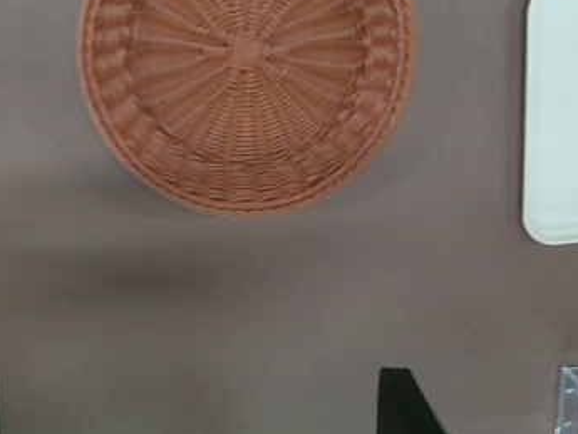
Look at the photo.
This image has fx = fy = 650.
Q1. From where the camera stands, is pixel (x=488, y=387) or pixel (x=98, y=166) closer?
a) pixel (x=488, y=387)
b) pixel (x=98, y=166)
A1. b) pixel (x=98, y=166)

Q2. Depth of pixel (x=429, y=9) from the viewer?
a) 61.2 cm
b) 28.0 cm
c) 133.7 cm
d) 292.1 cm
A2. a) 61.2 cm

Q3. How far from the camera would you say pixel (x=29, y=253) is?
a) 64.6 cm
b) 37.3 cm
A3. a) 64.6 cm

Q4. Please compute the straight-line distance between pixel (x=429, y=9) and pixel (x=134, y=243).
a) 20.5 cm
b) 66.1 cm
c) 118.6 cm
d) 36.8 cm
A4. d) 36.8 cm

